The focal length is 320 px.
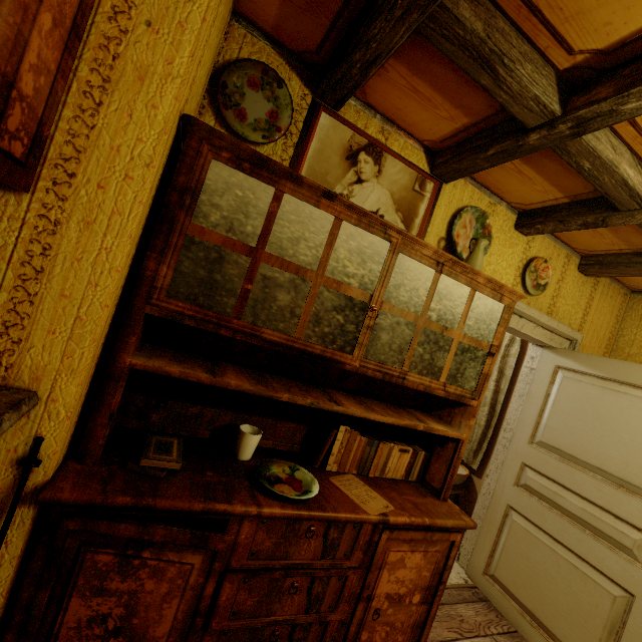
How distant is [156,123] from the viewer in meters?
0.97

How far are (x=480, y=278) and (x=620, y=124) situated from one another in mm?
832

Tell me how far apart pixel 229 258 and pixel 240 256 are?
41mm

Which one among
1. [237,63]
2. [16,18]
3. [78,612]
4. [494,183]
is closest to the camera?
[16,18]

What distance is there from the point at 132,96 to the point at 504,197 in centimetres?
225

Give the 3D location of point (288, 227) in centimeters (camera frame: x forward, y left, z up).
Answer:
(124, 13, 36)

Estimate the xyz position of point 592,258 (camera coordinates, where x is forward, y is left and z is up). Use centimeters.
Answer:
(263, -222, 51)

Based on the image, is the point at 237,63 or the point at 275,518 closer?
the point at 275,518

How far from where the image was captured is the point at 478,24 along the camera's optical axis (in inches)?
43.4

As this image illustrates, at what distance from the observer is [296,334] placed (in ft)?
4.26

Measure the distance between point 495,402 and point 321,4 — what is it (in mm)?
3924

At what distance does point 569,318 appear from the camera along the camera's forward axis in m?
2.75

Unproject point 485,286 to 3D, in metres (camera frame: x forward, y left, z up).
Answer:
(1.70, -0.87, 0.18)

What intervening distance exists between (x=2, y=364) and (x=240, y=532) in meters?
0.95

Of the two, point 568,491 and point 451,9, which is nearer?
point 451,9

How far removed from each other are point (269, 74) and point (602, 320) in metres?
3.37

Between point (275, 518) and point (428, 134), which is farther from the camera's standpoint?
point (428, 134)

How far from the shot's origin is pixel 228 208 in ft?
3.83

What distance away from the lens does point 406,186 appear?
196 centimetres

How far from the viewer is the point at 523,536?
2.48 meters

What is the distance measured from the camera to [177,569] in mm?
1078

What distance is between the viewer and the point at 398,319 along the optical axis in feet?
5.03

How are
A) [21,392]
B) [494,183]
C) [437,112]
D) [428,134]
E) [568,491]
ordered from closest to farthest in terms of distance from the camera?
[21,392]
[437,112]
[428,134]
[494,183]
[568,491]
